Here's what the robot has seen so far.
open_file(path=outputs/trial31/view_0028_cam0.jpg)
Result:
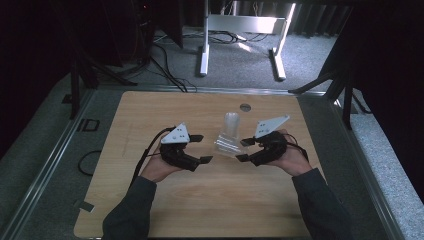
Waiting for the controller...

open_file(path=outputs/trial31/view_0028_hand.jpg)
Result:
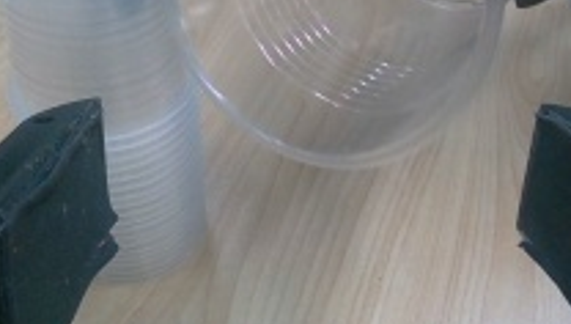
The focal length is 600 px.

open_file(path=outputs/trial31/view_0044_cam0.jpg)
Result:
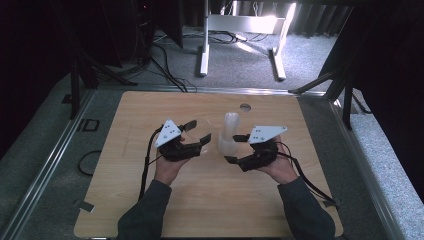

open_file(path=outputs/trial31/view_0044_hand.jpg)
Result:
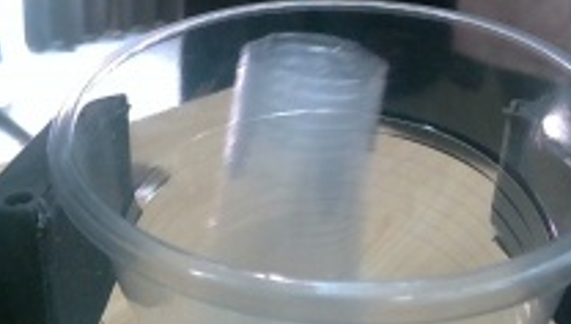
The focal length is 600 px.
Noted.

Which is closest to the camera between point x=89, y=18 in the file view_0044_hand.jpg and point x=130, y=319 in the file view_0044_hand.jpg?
Point x=130, y=319 in the file view_0044_hand.jpg
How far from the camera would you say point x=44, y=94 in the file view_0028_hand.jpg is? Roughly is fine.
19 centimetres
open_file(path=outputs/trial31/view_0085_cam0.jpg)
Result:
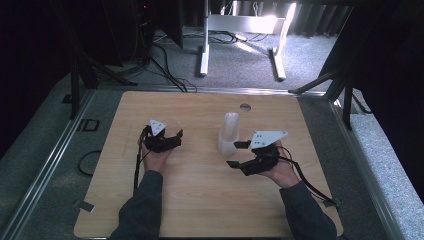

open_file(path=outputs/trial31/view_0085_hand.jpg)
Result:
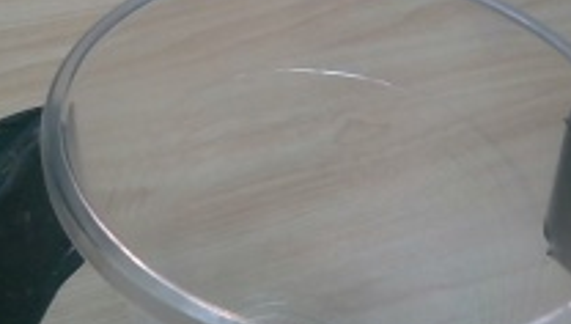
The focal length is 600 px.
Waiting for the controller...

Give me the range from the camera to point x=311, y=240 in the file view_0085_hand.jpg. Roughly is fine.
17 centimetres
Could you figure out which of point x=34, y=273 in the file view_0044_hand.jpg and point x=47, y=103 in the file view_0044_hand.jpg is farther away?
Point x=47, y=103 in the file view_0044_hand.jpg
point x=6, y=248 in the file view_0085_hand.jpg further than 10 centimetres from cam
No
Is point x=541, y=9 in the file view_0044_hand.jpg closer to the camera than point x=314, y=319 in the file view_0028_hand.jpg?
No
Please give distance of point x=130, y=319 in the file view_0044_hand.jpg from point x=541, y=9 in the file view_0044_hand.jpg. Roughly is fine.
123 centimetres
